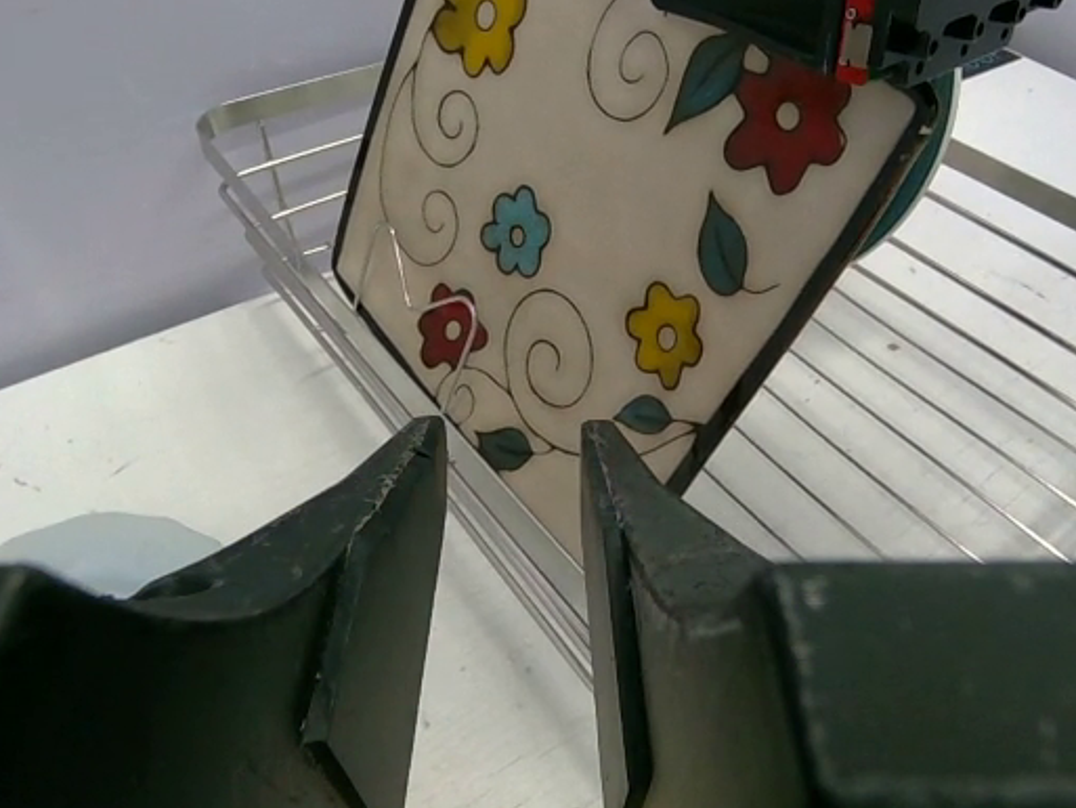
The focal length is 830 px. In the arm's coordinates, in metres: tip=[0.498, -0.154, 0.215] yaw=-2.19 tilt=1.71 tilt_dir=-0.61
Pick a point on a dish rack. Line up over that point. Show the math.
Dish rack: at (997, 393)
Going straight down, the gripper lands at: (510, 805)
Gap right in the image ≈ 0.247 m
Gap up in the image ≈ 0.199 m
Image right, in the arm's axes = (cos(yaw), sin(yaw)) = (cos(-2.19), sin(-2.19)) = (-0.580, -0.814)
Image up, in the arm's axes = (-sin(yaw), cos(yaw)) = (0.814, -0.580)
Move = gap right · image right + gap up · image up = 0.247 · (-0.580, -0.814) + 0.199 · (0.814, -0.580) = (0.019, -0.316) m
New position = tip + move = (0.498, -0.154) + (0.019, -0.316) = (0.517, -0.470) m
Distance to move = √(0.019² + (-0.316)²) = 0.317 m
Lined up before the move (within 0.02 m)? 0.317 ≥ 0.02, so no
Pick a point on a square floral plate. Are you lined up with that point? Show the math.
Square floral plate: at (619, 200)
Going straight down, the gripper lands at: (510, 805)
Gap right in the image ≈ 0.033 m
Gap up in the image ≈ 0.145 m
Image right, in the arm's axes = (cos(yaw), sin(yaw)) = (cos(-2.19), sin(-2.19)) = (-0.580, -0.814)
Image up, in the arm's axes = (-sin(yaw), cos(yaw)) = (0.814, -0.580)
Move = gap right · image right + gap up · image up = 0.033 · (-0.580, -0.814) + 0.145 · (0.814, -0.580) = (0.099, -0.111) m
New position = tip + move = (0.498, -0.154) + (0.099, -0.111) = (0.597, -0.265) m
Distance to move = √(0.099² + (-0.111)²) = 0.149 m
Lined up (within 0.02 m)? 0.149 ≥ 0.02, so no
